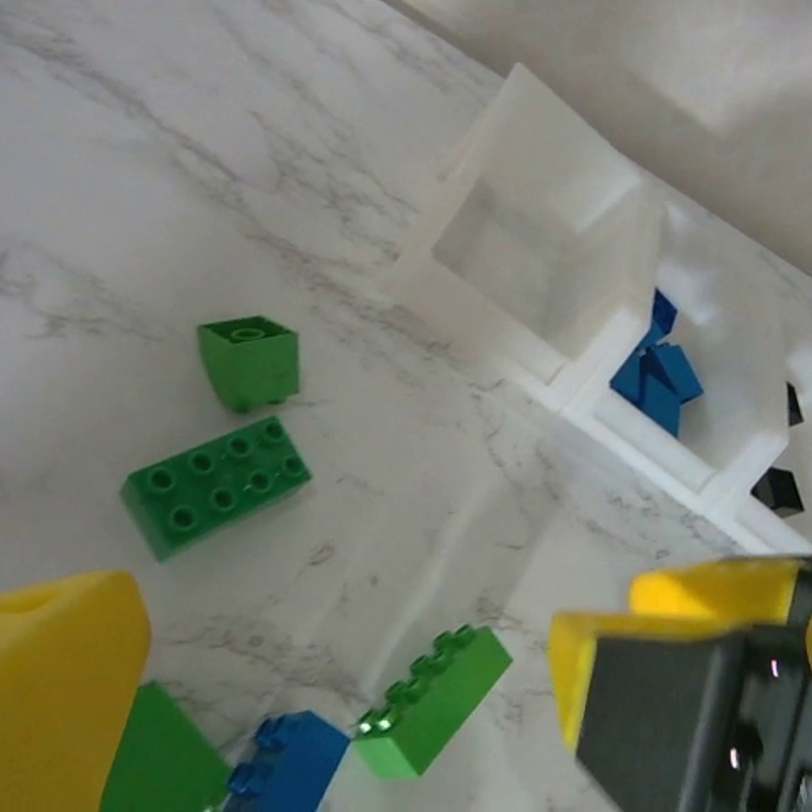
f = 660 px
What's the end-to-end length of the long green brick located at 432,697 in cm? Number only. -> 6.9
how wide would u say the long green brick located at 432,697 is
Give it in cm. Number only. -> 2.6
depth from camera for the small green cube
Give it in cm. Number only. -> 27.3
Measure the width of the green eight-stud brick located at 215,486 from the image. Give it in cm. Number only. -> 3.1
depth from camera for the blue brick located at 288,762
Give it in cm. Number only. -> 21.3
Length of the green eight-stud brick located at 215,486 in cm? Number only. -> 6.6
Depth-wise, which is further back, the green eight-stud brick located at 215,486 or the containers? -> containers
